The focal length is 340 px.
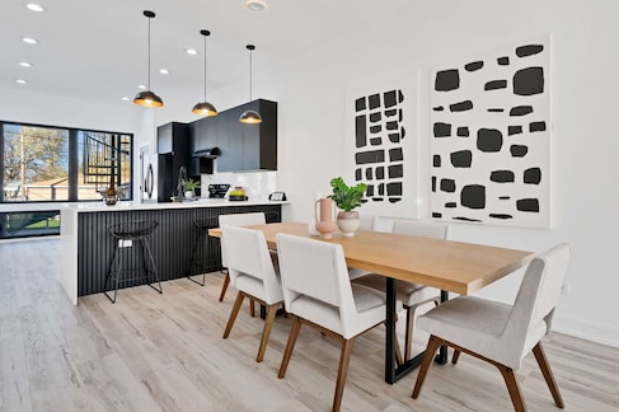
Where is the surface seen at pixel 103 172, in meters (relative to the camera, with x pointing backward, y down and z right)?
(-8.14, -0.81, -4.70)

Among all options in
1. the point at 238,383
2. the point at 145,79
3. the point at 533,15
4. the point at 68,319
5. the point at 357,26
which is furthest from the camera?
the point at 145,79

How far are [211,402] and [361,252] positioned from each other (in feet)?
3.67

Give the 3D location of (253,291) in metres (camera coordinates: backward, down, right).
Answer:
(-2.40, 0.57, -0.37)

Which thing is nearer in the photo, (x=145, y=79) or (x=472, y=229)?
(x=472, y=229)

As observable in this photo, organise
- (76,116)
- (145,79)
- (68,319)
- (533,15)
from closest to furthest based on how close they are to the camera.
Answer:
(533,15)
(68,319)
(145,79)
(76,116)

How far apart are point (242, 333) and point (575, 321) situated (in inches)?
100

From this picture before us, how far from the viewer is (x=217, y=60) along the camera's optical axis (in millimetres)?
5028

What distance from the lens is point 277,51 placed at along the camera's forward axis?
466 centimetres

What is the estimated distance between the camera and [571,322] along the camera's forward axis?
2555 millimetres

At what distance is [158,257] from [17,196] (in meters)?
4.92

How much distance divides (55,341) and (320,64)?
392 centimetres

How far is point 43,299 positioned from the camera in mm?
3636

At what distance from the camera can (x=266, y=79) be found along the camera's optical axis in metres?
5.40

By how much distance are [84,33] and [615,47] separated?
5360mm

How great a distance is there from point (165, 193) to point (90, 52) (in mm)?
3189

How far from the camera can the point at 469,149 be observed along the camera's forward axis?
2.98 metres

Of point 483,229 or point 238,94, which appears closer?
point 483,229

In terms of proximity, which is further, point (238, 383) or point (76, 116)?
point (76, 116)

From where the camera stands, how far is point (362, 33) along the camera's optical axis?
3873mm

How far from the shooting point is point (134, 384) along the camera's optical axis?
211 centimetres

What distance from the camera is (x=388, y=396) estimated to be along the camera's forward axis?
6.28 ft

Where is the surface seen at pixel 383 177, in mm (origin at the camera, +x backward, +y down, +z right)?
(-3735, -329, 830)
